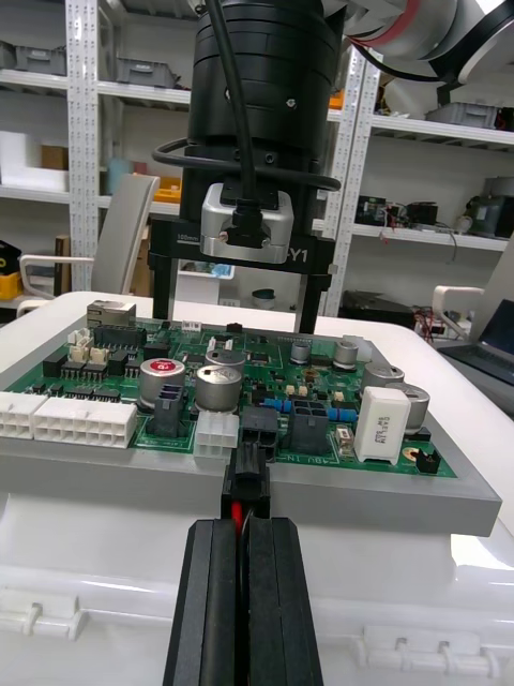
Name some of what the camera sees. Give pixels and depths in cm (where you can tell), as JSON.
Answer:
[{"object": "black plug", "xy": [247, 472], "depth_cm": 11.9}, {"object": "harness wires", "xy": [238, 513]}, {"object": "black socket", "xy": [260, 421], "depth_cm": 14.7}]

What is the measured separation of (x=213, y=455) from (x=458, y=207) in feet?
11.30

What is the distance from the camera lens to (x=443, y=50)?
49.4cm

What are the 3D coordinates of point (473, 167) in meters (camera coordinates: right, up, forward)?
(1.567, 1.236, 2.959)

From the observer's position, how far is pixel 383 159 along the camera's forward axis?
9.631 ft

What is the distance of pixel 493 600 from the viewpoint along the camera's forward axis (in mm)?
151

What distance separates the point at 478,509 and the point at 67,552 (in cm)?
14.1

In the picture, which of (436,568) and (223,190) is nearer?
(436,568)

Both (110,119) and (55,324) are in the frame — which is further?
(110,119)

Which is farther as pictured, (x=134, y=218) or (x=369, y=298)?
(x=369, y=298)

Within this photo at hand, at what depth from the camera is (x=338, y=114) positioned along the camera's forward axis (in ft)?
7.81

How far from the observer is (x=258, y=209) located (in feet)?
0.52

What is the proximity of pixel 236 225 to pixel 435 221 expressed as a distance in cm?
321.2

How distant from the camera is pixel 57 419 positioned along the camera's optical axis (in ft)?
0.46

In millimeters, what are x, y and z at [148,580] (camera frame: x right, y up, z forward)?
(-37, -85, 148)

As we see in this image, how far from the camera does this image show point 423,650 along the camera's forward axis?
5.78 inches

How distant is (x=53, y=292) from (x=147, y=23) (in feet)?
6.04

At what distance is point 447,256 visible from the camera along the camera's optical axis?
3.02 m
